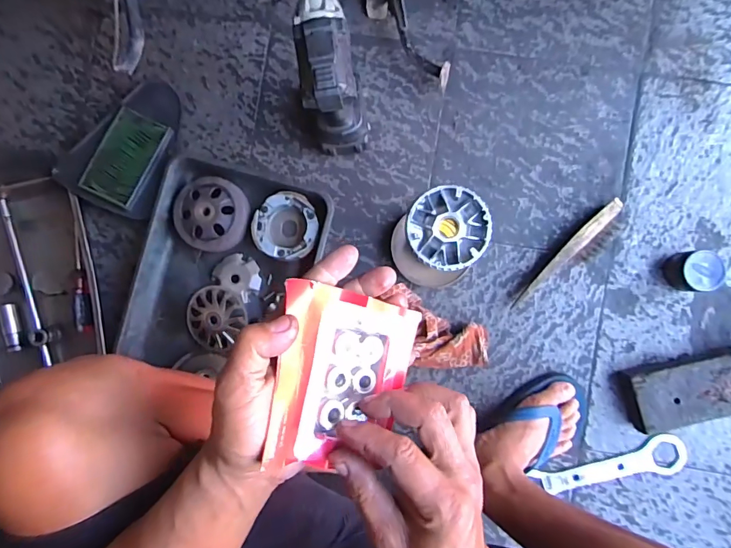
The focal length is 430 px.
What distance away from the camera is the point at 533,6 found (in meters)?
0.682

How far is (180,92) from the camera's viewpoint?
0.704 metres

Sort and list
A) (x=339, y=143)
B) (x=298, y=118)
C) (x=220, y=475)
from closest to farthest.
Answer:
(x=220, y=475) → (x=339, y=143) → (x=298, y=118)

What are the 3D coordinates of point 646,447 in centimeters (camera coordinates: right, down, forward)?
(43.5, 26.9, 66.4)

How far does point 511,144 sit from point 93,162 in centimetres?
65.5

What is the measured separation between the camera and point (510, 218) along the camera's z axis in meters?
0.679

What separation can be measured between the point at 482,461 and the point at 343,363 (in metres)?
0.380

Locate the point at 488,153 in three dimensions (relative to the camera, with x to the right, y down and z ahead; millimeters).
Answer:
(196, -192, 684)

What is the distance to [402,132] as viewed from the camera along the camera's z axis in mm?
692

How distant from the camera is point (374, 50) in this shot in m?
0.691

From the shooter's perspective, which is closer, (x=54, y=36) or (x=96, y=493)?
(x=96, y=493)

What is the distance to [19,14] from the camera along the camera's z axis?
2.400ft

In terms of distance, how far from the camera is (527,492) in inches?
21.03

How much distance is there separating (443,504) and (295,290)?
158 millimetres

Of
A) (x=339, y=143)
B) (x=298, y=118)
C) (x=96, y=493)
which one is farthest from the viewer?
(x=298, y=118)

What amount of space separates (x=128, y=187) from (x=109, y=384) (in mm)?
439

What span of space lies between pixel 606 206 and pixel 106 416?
684mm

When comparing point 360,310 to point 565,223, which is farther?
point 565,223

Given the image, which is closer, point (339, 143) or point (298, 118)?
point (339, 143)

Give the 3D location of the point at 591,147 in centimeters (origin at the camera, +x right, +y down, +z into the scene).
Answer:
(35.4, -19.9, 67.3)

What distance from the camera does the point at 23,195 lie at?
71.4 centimetres

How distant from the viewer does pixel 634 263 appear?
67.2cm

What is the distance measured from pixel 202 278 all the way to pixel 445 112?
0.477 m
